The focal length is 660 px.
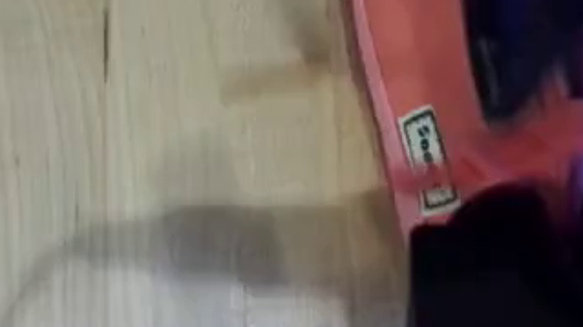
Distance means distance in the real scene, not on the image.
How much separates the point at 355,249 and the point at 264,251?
0.118ft

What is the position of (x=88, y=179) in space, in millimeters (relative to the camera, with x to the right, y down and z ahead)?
(-78, 6, 277)

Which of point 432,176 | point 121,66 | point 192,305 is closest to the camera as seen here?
point 432,176

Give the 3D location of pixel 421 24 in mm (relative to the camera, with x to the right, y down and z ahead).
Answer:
(42, -45, 211)

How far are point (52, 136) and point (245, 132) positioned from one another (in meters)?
0.07

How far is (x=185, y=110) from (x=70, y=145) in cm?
4.6

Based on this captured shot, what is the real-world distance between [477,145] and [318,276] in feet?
0.31

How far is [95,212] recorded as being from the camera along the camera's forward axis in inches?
10.80

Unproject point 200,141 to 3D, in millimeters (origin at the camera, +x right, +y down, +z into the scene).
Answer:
(-36, -9, 277)

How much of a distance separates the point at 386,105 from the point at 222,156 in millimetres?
81

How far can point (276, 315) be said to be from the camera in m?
0.26

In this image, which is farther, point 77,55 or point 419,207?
point 77,55

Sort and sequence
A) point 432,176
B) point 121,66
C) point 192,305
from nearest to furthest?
point 432,176, point 192,305, point 121,66

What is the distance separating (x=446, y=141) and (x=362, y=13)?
5.5 cm

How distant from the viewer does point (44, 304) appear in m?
0.27

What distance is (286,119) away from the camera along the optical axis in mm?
277

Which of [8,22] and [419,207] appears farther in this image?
[8,22]

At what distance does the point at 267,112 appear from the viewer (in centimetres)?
27.8

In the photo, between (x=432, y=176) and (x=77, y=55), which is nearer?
(x=432, y=176)

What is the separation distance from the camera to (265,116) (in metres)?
0.28

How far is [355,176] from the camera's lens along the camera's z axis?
27.1 centimetres

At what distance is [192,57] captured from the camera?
284mm

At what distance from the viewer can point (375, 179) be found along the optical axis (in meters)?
0.27
